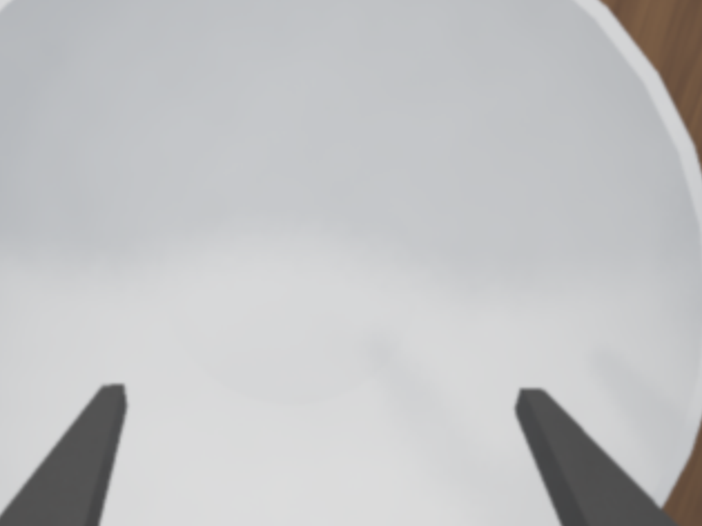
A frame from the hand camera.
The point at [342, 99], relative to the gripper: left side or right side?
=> right
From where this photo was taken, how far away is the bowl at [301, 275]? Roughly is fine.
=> 199 mm
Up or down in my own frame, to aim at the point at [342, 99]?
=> up
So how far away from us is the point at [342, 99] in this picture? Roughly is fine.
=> 189 mm
